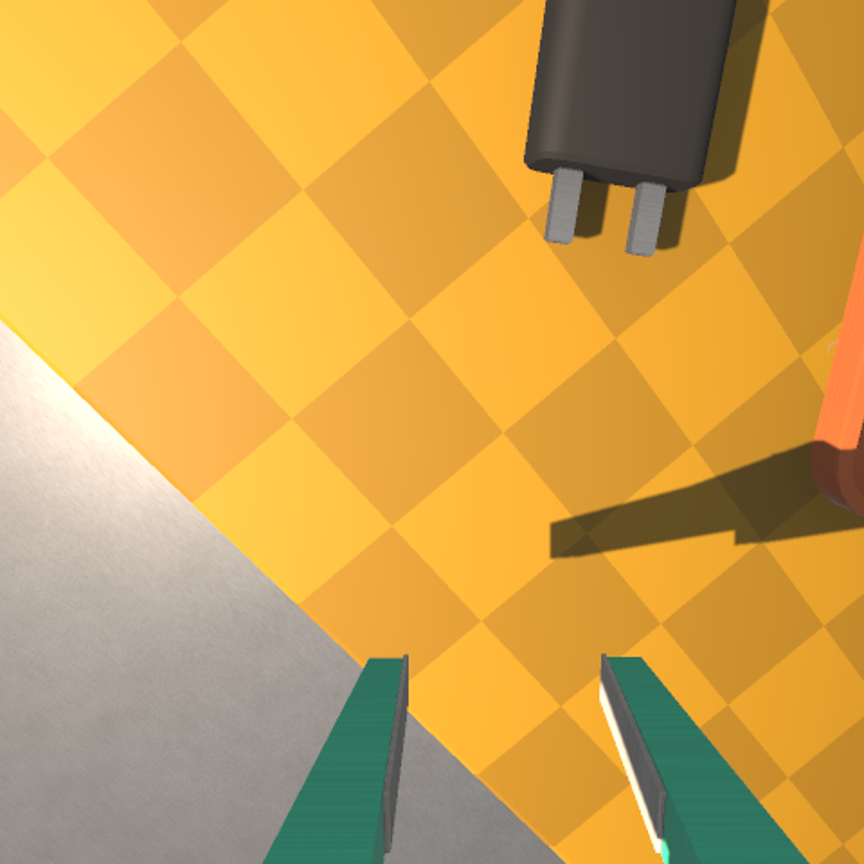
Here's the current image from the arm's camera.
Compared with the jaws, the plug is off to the right.
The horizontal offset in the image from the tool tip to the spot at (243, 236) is 6 centimetres to the left.
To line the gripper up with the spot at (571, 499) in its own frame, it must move 2 centimetres up.
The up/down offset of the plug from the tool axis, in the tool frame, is 12 centimetres up.
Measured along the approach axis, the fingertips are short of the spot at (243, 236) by 5 centimetres.
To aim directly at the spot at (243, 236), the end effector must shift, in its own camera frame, up.
